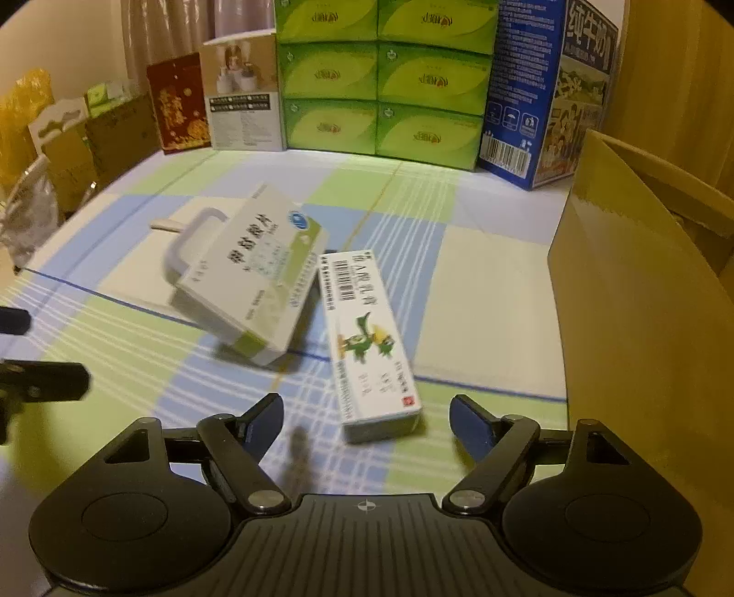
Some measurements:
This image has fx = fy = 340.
| range to the leaning box at <257, 276> (meters) | 0.197 |
| closer to viewer the point at <642, 404> vs the point at <147, 504> | point at <147, 504> |
| the open cardboard box at <642, 294> or the long box at <372, 340> farther away | long box |
| depth at the point at <194, 114> (meters) | 0.419 |
| depth to the point at <357, 181> (meters) | 0.370 |
